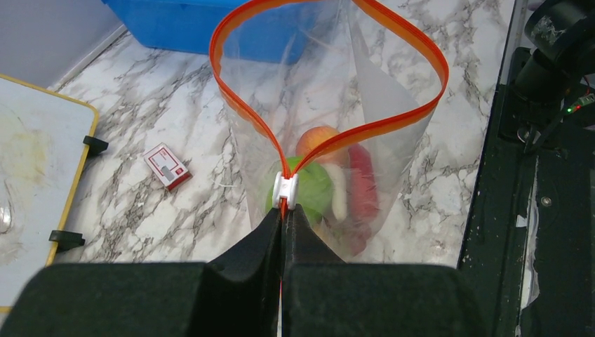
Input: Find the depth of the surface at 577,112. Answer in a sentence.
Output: Seen from the camera, the surface at 577,112 lies at a depth of 42.1 cm.
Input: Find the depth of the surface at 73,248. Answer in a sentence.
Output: Seen from the camera, the surface at 73,248 lies at a depth of 38.6 cm.
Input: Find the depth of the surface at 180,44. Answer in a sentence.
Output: Seen from the camera, the surface at 180,44 lies at a depth of 55.6 cm.
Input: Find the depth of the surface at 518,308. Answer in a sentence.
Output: Seen from the camera, the surface at 518,308 lies at a depth of 30.8 cm.
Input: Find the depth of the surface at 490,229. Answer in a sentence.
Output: Seen from the camera, the surface at 490,229 lies at a depth of 35.5 cm.
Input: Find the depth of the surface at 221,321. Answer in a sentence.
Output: Seen from the camera, the surface at 221,321 lies at a depth of 4.2 cm.
